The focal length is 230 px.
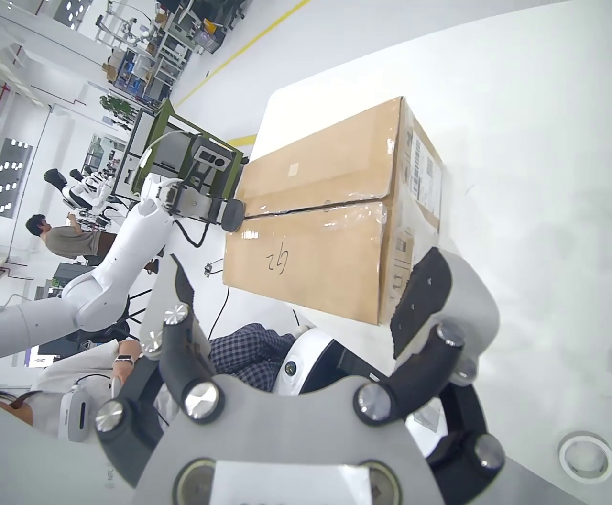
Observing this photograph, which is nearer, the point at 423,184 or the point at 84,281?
the point at 423,184

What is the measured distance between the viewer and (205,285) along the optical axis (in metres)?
2.12

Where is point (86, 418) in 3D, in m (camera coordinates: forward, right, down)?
(0.629, -0.640, 0.549)

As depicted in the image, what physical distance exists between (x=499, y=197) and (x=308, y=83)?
597 millimetres

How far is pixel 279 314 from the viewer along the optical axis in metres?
1.40

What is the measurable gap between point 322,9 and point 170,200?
98.34 inches

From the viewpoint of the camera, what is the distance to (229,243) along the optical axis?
17.13 inches

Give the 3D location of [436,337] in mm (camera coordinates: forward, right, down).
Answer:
(67, 44, 30)

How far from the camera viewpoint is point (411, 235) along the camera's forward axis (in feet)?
0.83

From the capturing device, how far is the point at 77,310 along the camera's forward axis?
47.7 cm

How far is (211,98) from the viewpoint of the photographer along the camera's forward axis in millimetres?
3157

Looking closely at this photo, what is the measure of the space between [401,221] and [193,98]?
460.0 cm

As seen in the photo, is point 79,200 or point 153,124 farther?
point 79,200

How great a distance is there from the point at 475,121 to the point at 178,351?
45.2 cm

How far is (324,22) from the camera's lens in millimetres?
1789

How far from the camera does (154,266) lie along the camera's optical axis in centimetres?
300.5

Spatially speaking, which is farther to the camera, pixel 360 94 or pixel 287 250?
pixel 360 94

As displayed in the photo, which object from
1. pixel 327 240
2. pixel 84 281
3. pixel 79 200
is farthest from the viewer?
pixel 79 200

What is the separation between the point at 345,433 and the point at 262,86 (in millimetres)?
2696

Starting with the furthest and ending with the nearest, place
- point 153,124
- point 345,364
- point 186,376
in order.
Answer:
point 153,124
point 345,364
point 186,376

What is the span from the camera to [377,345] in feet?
1.19

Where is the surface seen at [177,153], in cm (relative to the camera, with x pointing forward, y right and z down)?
(177.9, -93.7, -68.7)

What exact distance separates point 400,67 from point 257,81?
2.36 meters
